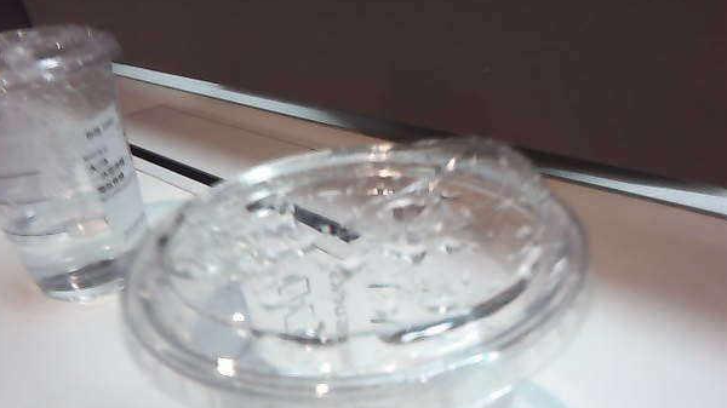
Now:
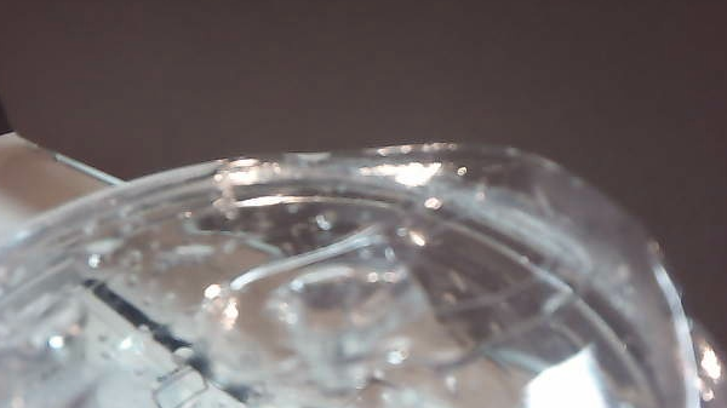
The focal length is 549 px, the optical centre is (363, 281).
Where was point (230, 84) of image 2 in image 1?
out of view
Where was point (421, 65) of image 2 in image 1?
out of view
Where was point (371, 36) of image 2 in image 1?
out of view
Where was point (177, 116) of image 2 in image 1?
out of view
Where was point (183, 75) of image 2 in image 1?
out of view
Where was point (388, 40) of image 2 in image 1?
out of view
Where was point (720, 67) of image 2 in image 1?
out of view
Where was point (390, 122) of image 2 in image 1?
out of view
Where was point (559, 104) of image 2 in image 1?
out of view
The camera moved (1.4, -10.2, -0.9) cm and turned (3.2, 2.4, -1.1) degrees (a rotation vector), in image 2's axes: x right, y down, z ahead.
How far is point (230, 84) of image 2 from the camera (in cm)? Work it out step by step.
In image 1: out of view, so can't triangulate
Depth by eye ≈ 43.9 cm
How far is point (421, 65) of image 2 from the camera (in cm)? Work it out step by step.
In image 1: out of view, so can't triangulate
Depth by eye ≈ 31.6 cm
